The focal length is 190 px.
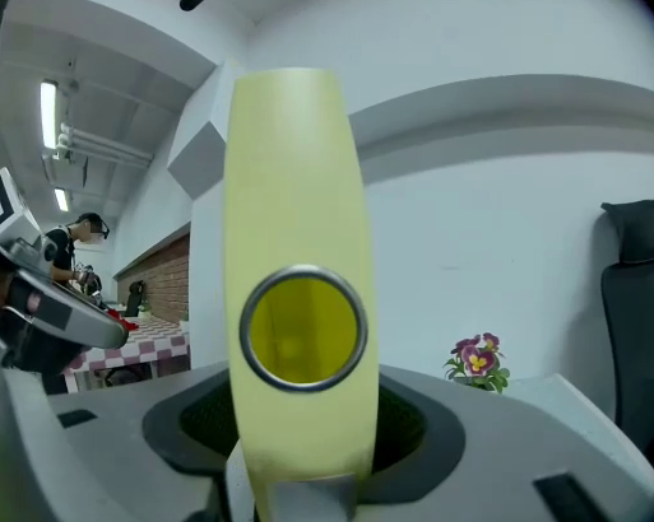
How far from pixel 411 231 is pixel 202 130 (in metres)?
0.804

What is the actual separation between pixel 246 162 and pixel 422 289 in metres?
0.544

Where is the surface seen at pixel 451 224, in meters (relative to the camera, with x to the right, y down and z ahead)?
(0.340, -0.098, 0.485)

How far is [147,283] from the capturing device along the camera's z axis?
164.7 centimetres

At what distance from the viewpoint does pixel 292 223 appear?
0.214ft

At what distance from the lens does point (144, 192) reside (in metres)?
1.649

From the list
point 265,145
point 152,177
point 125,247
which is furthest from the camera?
point 125,247

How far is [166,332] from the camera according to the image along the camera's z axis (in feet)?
2.994

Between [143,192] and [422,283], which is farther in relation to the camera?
[143,192]

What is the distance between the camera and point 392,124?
0.516 meters

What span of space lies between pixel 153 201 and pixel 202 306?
1555mm

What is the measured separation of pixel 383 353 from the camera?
1.737 ft

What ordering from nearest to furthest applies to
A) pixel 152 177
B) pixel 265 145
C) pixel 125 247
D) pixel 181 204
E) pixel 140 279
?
pixel 265 145, pixel 181 204, pixel 152 177, pixel 140 279, pixel 125 247

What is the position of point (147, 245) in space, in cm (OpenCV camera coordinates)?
(-170.1, -16.6, 136.6)

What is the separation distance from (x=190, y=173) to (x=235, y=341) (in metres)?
0.970

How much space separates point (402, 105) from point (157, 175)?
87.94 inches

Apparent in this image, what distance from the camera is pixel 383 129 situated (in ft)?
1.766

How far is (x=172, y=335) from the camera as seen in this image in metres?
0.867

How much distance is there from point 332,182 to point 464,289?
1.752ft

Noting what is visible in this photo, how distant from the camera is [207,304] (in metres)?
0.664

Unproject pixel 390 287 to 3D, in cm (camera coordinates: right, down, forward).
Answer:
(18.3, 7.4, 54.6)

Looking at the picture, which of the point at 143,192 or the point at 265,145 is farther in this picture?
the point at 143,192

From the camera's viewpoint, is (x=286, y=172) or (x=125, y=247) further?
(x=125, y=247)
